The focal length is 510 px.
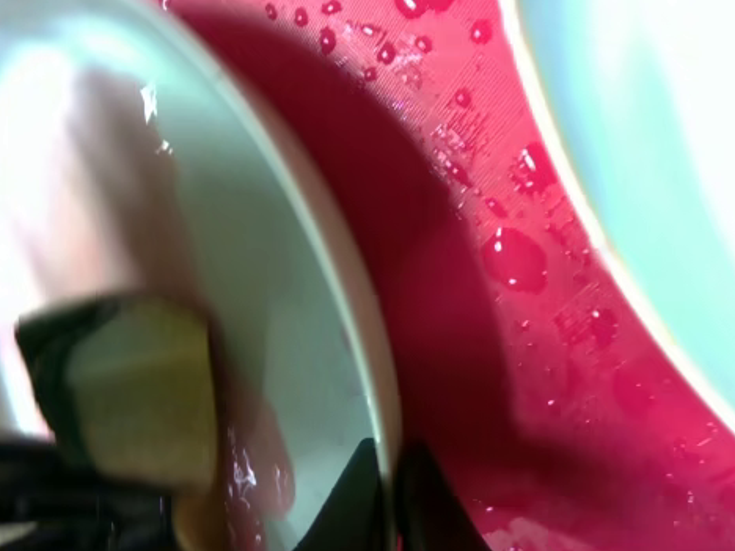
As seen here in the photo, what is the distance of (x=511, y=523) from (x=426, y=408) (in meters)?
0.03

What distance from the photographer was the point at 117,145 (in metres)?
0.12

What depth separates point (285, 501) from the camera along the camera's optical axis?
114 millimetres

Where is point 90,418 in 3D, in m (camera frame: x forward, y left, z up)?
(0.107, 0.057, -0.029)

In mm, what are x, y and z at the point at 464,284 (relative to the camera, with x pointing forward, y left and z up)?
(84, -16, -2)

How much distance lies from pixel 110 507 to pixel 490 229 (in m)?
0.10

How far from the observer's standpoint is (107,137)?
0.12 meters

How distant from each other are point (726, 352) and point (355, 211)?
0.06m

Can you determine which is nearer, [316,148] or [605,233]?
[605,233]

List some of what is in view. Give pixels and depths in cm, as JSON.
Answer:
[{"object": "sponge", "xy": [132, 388], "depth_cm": 10.7}, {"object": "red tray floor", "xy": [523, 310], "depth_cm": 8.0}]

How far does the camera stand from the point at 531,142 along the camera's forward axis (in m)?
0.08

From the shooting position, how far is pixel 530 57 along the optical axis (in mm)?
74

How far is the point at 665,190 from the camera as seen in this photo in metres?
0.07

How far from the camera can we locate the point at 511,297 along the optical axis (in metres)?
0.08

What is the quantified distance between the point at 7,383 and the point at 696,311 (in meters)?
0.20

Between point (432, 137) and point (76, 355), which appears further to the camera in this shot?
point (76, 355)

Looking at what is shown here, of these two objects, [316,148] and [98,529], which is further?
[98,529]

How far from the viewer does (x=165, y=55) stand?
0.11 m
